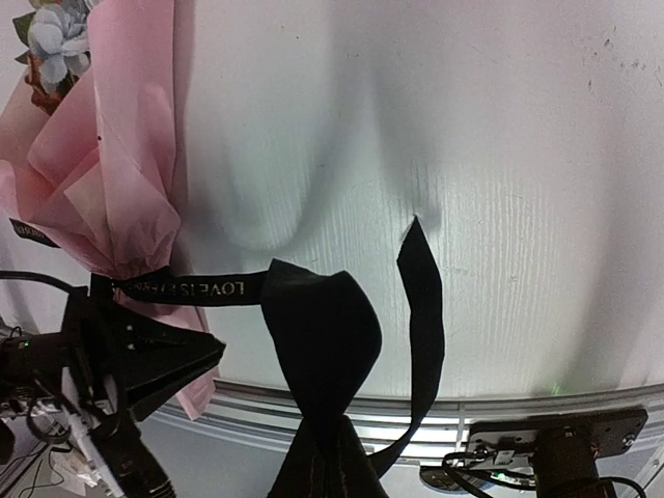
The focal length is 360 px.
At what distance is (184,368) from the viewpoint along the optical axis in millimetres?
222

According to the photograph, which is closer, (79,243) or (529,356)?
(79,243)

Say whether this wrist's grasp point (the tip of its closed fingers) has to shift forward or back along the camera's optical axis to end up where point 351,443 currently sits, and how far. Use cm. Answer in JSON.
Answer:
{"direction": "back", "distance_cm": 1.9}

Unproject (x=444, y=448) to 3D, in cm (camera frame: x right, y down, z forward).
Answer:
(12.3, 20.3, 31.3)

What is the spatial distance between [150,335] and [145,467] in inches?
4.23

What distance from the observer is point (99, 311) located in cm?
20.2

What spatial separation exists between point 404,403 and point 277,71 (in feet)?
0.99

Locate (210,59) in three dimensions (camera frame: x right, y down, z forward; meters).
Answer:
(-0.083, -0.138, 0.227)

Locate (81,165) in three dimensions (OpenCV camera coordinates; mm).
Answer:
(-164, -57, 198)

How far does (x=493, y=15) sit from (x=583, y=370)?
29.5cm

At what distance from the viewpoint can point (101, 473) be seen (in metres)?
0.12

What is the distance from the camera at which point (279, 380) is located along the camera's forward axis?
0.34 metres

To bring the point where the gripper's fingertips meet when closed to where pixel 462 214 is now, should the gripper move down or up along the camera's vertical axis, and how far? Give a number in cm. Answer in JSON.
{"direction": "up", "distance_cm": 7.5}

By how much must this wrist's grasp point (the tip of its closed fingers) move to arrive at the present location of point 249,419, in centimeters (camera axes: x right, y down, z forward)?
(-8.8, 14.2, 27.6)

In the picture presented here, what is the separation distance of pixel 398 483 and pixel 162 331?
1.067ft

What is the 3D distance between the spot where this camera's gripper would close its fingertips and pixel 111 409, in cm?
16.4

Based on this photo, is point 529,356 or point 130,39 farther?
point 529,356

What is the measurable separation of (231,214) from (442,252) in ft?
0.53

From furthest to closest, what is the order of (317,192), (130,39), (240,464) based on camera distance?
(240,464), (317,192), (130,39)

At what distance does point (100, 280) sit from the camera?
0.27 m

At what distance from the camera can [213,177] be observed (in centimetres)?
26.6

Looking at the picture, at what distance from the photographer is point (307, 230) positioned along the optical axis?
0.867 ft

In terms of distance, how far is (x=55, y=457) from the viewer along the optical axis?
64.5 cm

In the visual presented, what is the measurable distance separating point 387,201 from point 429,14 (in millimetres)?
128

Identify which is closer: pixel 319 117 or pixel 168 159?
pixel 319 117

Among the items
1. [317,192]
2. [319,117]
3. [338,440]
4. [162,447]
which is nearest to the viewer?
[338,440]

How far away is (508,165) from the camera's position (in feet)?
0.68
